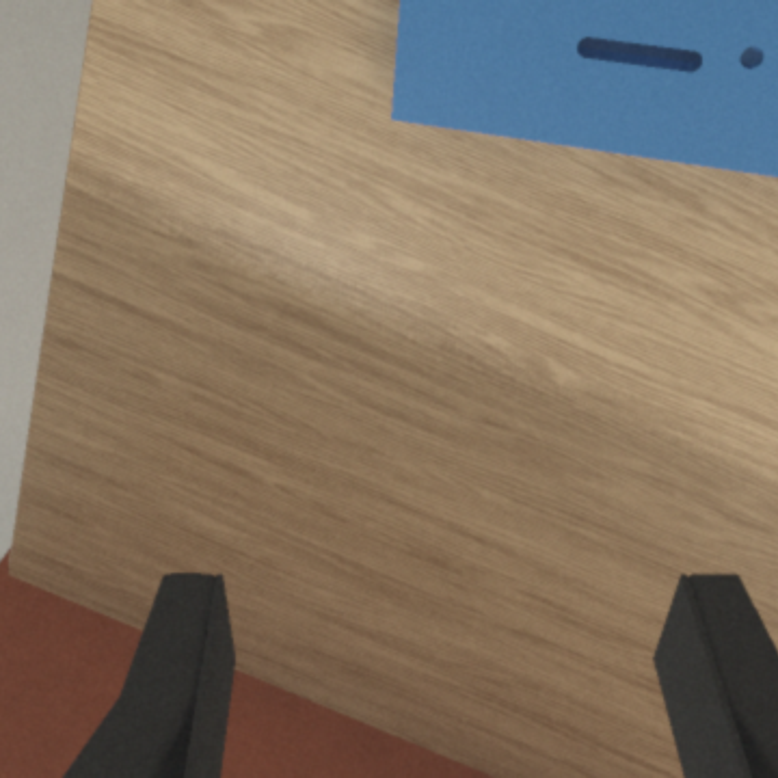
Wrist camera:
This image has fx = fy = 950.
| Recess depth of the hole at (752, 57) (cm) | 0.5 |
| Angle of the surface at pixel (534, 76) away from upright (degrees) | 90 |
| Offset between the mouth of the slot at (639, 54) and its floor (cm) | 1.4 |
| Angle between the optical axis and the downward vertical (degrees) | 39 |
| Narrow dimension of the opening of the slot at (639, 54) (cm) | 0.9 |
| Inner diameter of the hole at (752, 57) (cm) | 0.9 |
